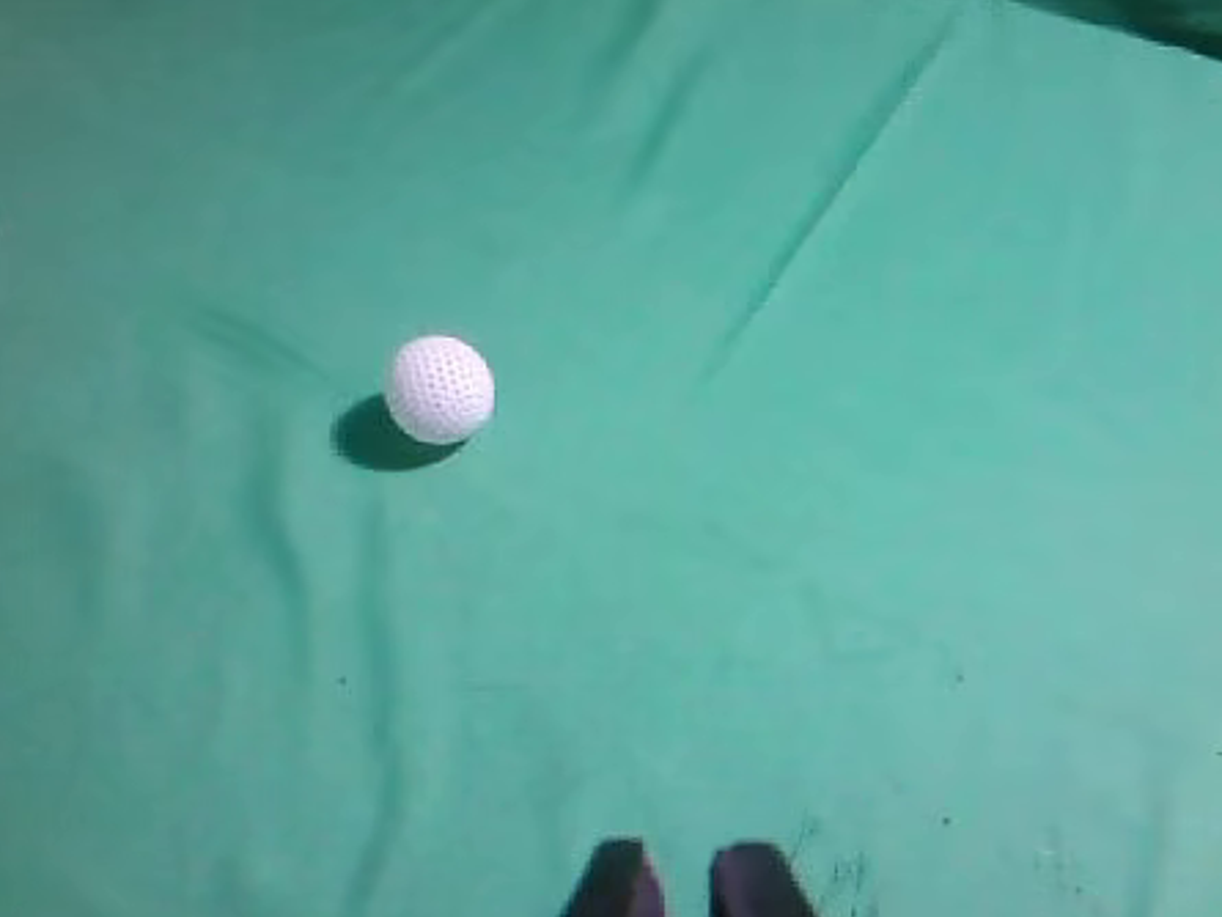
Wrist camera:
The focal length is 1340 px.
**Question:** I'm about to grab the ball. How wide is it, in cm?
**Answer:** 3.9cm

